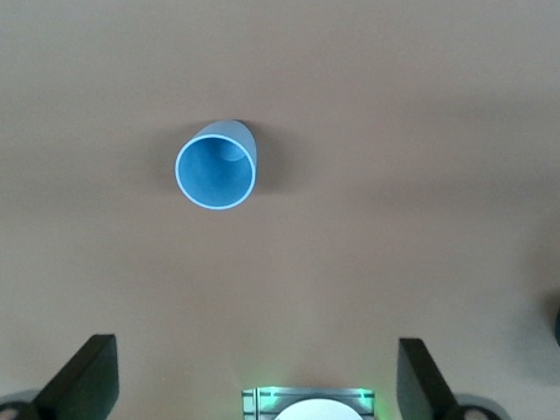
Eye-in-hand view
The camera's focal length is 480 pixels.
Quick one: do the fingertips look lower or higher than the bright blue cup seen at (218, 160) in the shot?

In the shot, the fingertips appear lower than the bright blue cup seen at (218, 160).

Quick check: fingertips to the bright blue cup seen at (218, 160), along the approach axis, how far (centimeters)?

38.8cm forward.

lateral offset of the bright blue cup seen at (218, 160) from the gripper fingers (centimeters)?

About 7.1cm left.

